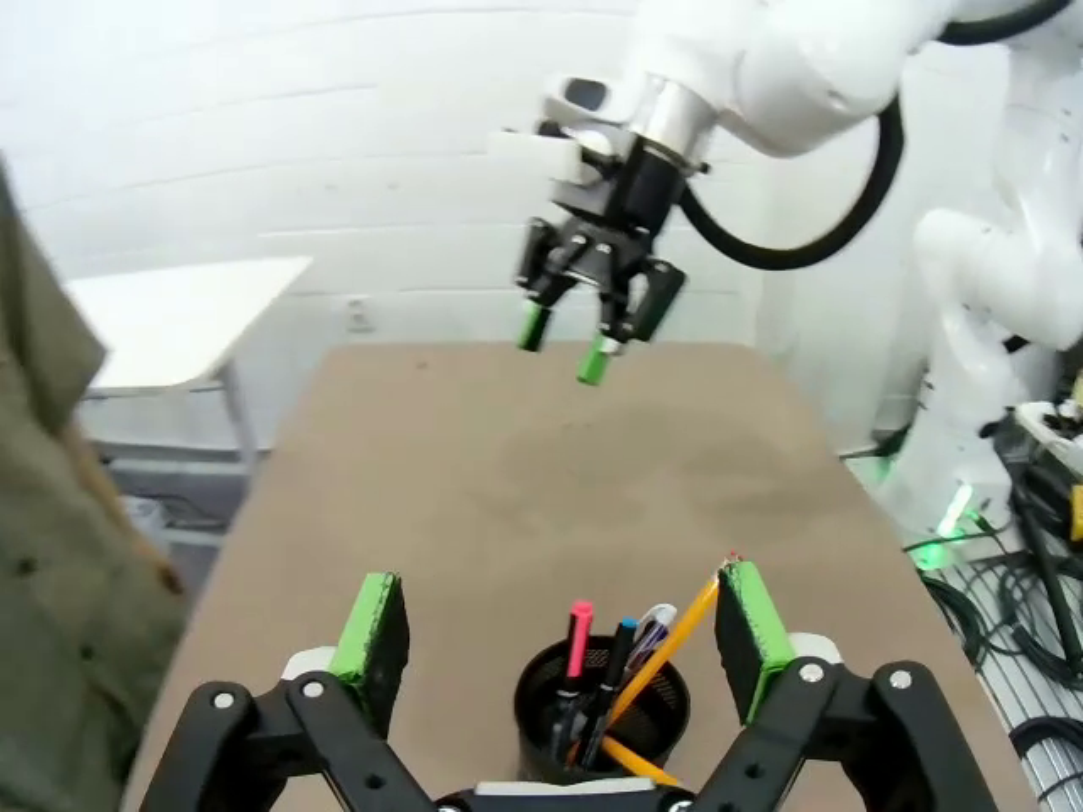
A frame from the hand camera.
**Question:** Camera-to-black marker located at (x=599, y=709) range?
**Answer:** 10.3 inches

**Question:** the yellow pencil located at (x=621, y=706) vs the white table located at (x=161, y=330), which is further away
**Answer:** The white table

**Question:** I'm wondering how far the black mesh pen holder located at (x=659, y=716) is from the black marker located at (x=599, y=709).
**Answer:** 1.8 inches

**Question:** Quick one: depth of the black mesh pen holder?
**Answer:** 11.3 inches

